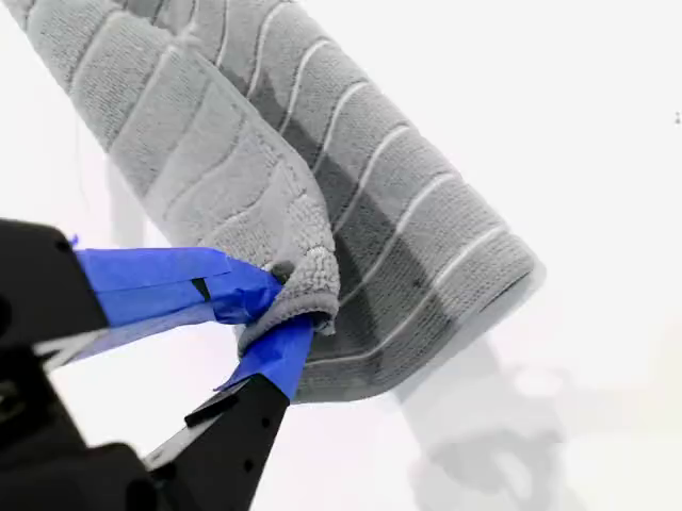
Identify whichever of pixel (3, 80) and pixel (469, 414) lies farther from the camera. Answer: pixel (3, 80)
need distance pixel (538, 457) to pixel (469, 414)
Report lengths in m. Roughly is fine. Just the number. Answer: 0.03
How far does the camera sit from pixel (558, 447)? Report lengths in m. Roughly is fine. Just the number. Answer: 0.18
Taking pixel (538, 457) as the closer one, how much farther is pixel (429, 489)? Report lengths in m. Roughly is fine. Just the number. Answer: 0.03
